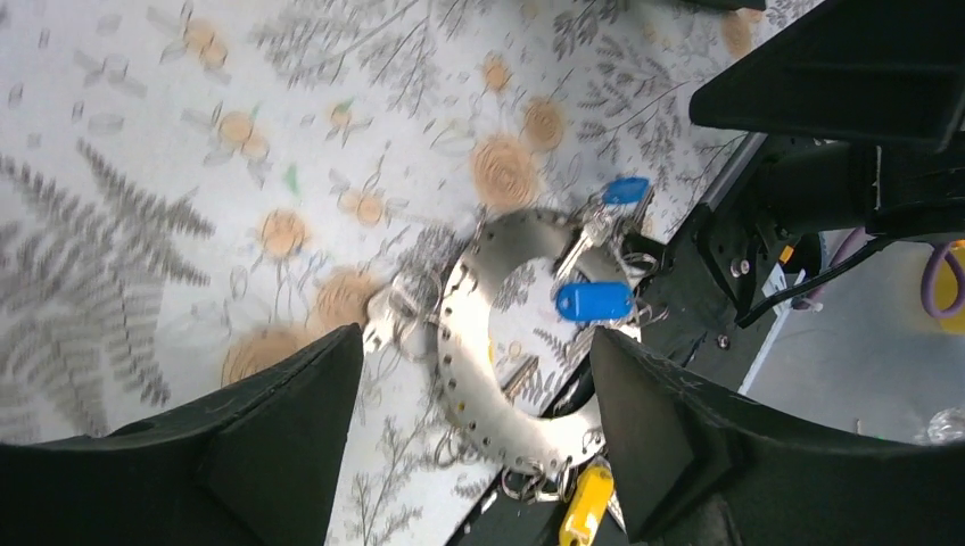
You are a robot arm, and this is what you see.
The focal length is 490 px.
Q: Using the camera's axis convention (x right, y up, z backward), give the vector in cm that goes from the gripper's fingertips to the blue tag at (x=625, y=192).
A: (8.2, 6.7, -12.8)
